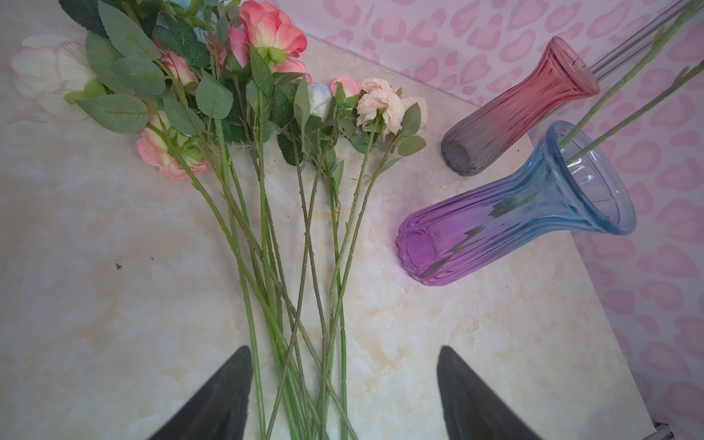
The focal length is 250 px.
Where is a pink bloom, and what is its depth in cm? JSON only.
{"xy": [270, 29], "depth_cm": 30.9}
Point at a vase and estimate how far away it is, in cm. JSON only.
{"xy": [465, 231], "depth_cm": 27.5}
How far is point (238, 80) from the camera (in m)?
0.314
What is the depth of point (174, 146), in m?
0.251
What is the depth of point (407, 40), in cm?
53.1
